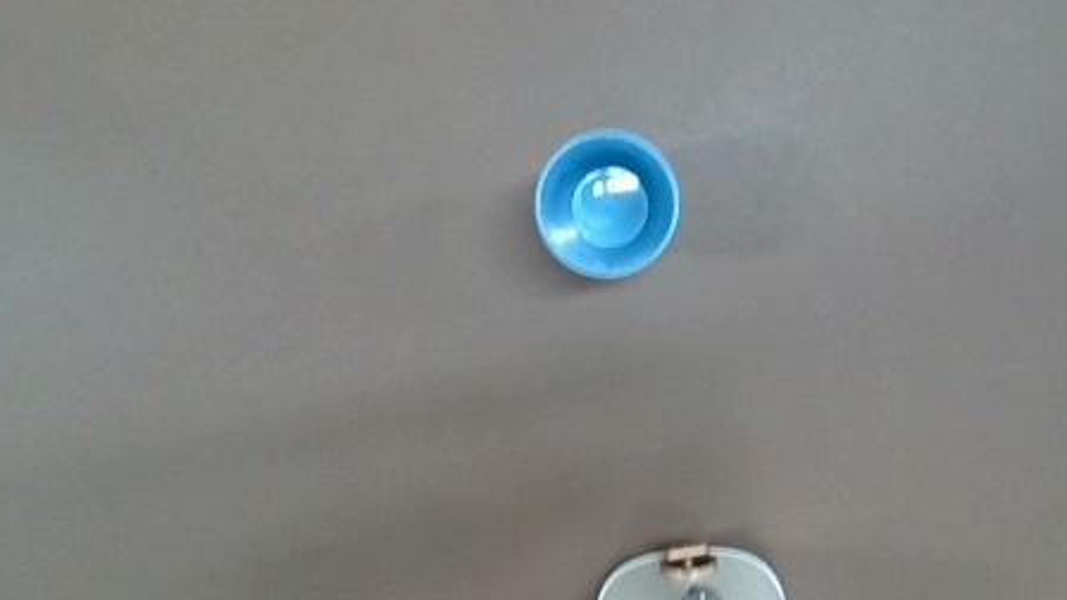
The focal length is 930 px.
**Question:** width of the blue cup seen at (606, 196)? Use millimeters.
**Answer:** About 85 millimeters across.

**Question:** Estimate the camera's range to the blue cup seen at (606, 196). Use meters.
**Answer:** About 0.598 meters from the camera.

